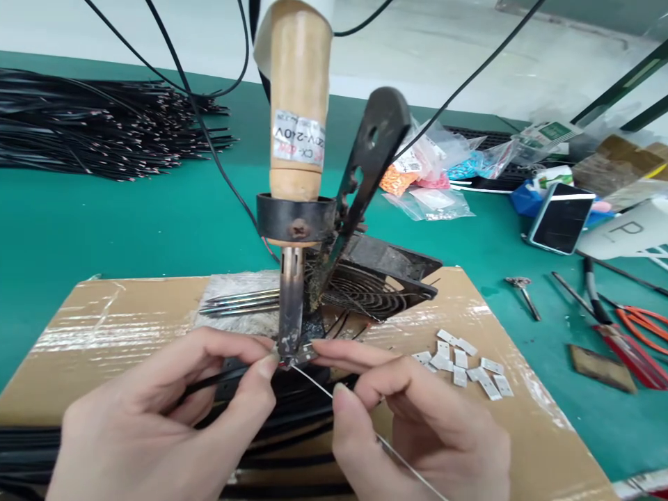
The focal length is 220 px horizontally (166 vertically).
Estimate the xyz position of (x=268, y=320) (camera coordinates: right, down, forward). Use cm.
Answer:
(-5.4, 7.5, 17.8)

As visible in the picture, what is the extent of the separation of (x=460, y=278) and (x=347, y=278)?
0.697 ft

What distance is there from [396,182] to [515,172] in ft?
0.984

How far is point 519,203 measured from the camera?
0.463 metres

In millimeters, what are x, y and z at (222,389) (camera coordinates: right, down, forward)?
(-64, 105, 122)

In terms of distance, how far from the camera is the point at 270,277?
0.207 metres

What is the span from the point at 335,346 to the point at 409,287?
75mm

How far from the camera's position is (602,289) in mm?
343

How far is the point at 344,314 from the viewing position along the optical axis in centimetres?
23.9

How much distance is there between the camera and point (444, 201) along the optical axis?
1.415 ft

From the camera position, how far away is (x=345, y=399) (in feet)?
0.364

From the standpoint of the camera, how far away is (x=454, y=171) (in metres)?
0.475

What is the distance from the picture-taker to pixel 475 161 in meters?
0.460

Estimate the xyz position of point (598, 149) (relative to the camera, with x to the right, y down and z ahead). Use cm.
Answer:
(55.6, -28.3, 48.1)

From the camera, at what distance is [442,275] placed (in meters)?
0.311

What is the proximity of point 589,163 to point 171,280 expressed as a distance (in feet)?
2.709
